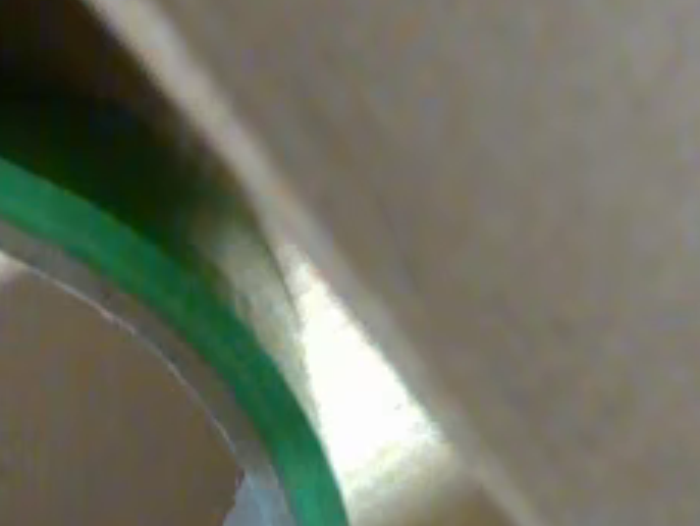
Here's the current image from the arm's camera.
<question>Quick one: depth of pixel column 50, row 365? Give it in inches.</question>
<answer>5.2 inches</answer>
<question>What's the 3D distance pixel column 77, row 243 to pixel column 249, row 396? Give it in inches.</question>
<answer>0.8 inches</answer>
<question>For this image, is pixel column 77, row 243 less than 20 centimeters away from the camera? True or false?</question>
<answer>True</answer>
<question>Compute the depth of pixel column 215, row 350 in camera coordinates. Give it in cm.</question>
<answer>8.4 centimeters</answer>
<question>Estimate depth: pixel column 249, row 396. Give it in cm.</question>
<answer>8.6 centimeters</answer>
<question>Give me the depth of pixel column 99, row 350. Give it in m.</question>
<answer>0.133 meters</answer>
